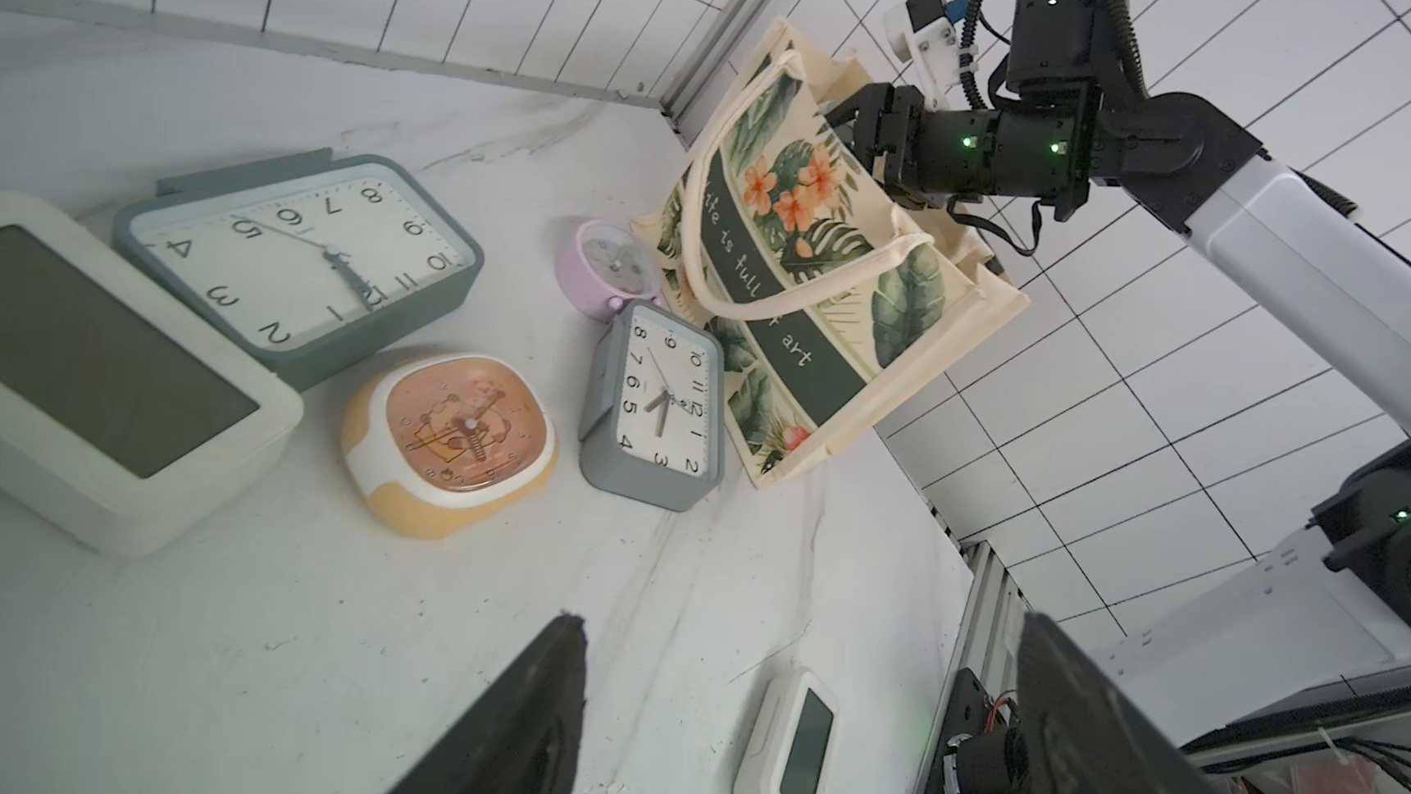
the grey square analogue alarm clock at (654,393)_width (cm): 11.0
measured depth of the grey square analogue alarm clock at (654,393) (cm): 42.5
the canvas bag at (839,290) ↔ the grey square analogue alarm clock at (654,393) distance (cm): 16.1
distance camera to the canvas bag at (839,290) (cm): 38.8
